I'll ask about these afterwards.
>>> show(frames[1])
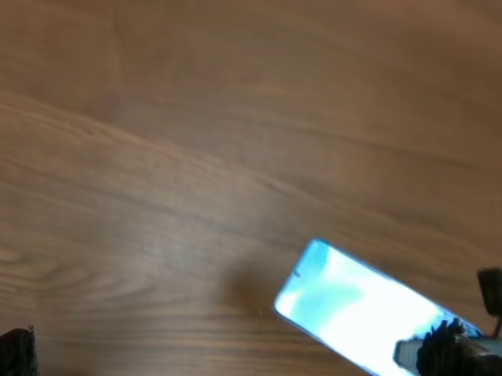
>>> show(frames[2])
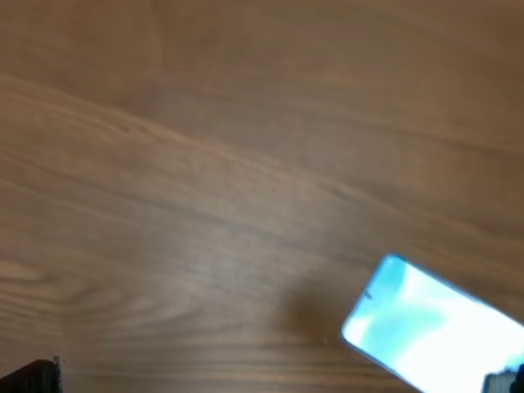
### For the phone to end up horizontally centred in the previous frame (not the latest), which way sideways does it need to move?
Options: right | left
left

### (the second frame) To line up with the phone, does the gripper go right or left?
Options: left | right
right

